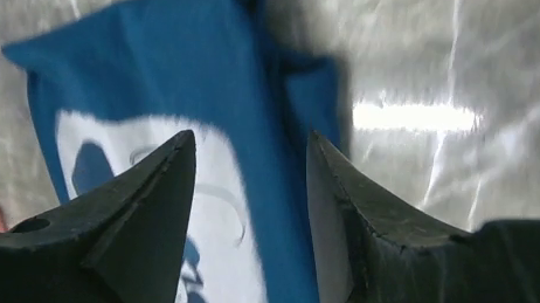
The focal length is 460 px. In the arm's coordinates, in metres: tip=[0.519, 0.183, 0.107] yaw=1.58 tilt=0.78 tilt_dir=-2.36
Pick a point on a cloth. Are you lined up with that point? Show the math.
Cloth: at (158, 64)
Going straight down, the gripper lands at: (360, 72)
Gap right in the image ≈ -0.106 m
Gap up in the image ≈ -0.007 m
Image right, in the arm's axes = (cos(yaw), sin(yaw)) = (cos(1.58), sin(1.58)) = (-0.009, 1.000)
Image up, in the arm's axes = (-sin(yaw), cos(yaw)) = (-1.000, -0.009)
Move = gap right × image right + gap up × image up = -0.106 × (-0.009, 1.000) + (-0.007) × (-1.000, -0.009) = (0.008, -0.106) m
New position = tip + move = (0.519, 0.183) + (0.008, -0.106) = (0.527, 0.077) m
Length of the move = √(0.008² + (-0.106)²) = 0.106 m
Lined up (within 0.02 m)? 0.106 ≥ 0.02, so no
